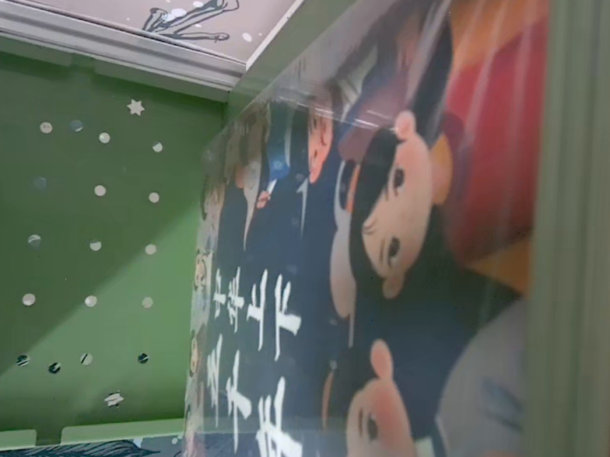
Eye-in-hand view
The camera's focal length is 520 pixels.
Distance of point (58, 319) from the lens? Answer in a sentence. The distance from the camera to point (58, 319) is 29.9 centimeters.
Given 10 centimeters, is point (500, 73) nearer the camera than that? yes
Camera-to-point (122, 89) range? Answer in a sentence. Along the camera's viewing axis, point (122, 89) is 32.6 centimeters out.
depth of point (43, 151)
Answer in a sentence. Seen from the camera, point (43, 151) lies at a depth of 30.6 centimeters.
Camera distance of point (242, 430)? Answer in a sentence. Point (242, 430) is at a depth of 15.9 centimeters.
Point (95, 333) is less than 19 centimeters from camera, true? no
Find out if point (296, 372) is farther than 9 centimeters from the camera yes
